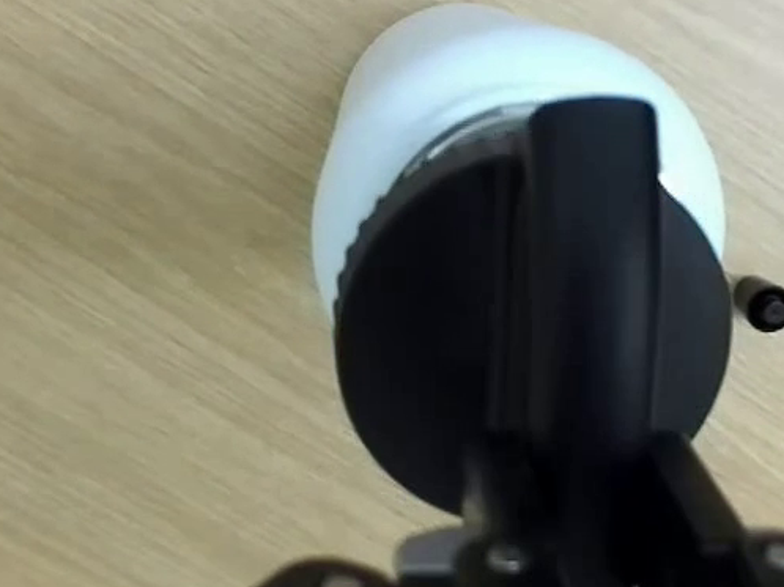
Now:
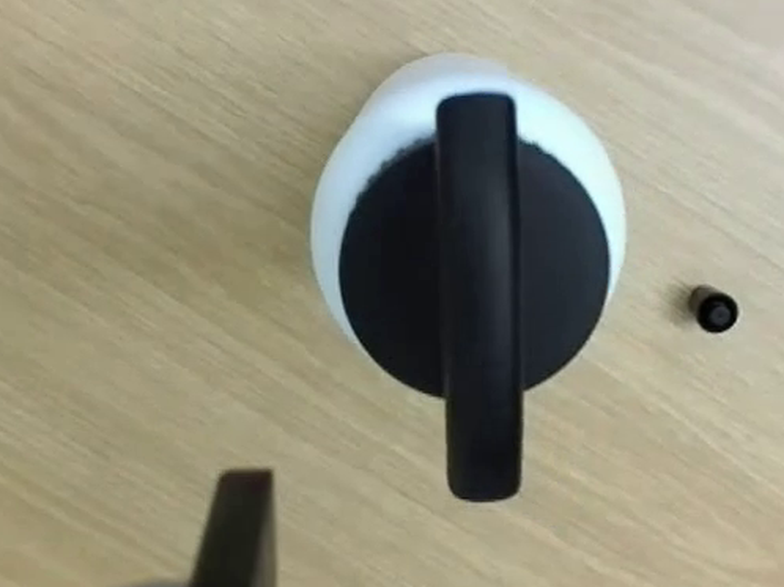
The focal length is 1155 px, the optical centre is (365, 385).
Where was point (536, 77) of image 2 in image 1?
[564, 30]
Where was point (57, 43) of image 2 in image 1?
out of view
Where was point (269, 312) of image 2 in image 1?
[243, 305]
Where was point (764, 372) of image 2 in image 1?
out of view
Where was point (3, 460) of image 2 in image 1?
out of view
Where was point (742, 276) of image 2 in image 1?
out of view
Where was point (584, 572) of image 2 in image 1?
out of view
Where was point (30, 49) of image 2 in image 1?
out of view
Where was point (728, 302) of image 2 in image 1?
out of view
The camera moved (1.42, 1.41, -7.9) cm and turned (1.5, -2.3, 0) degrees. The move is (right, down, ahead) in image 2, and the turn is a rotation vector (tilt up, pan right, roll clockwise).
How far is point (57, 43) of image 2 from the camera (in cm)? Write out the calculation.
Match in image 1: out of view, so can't triangulate
Depth by eye ≈ 50.7 cm
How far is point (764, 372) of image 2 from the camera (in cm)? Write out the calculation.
Match in image 1: out of view, so can't triangulate
Depth by eye ≈ 53.9 cm
